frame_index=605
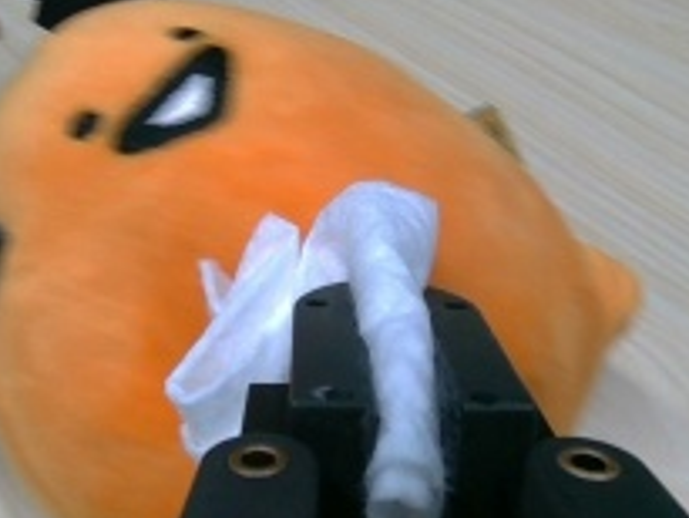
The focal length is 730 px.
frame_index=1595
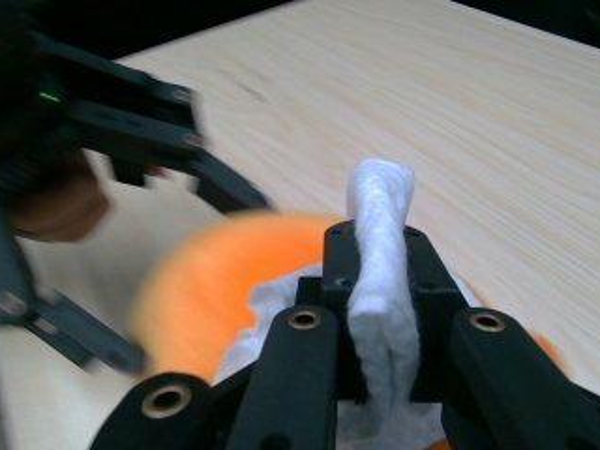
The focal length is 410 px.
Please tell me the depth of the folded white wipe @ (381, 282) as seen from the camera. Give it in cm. 7.5 cm
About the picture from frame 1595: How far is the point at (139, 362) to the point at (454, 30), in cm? 50.4 cm
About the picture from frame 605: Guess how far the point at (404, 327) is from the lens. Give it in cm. 8.6 cm
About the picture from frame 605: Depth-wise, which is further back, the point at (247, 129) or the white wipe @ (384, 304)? The point at (247, 129)
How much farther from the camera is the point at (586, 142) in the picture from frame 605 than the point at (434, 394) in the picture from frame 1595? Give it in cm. 20.6 cm
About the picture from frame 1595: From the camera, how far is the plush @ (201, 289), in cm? 12.6 cm
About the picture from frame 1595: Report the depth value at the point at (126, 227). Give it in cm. 30.3 cm
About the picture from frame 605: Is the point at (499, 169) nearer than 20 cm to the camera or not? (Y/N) Y
